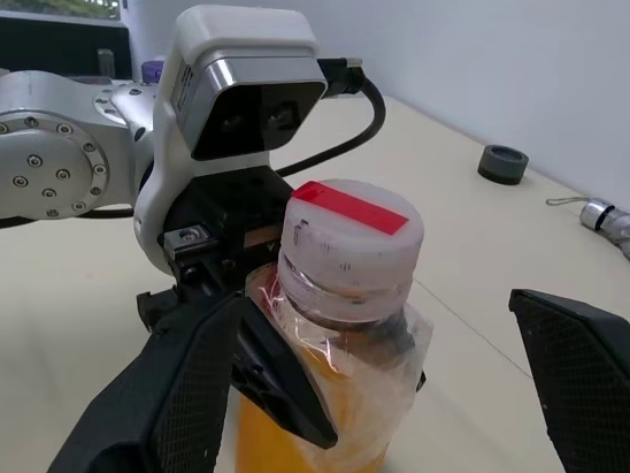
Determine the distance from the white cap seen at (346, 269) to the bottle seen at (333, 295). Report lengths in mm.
9 mm
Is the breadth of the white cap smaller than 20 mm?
no
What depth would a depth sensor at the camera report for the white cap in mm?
121 mm
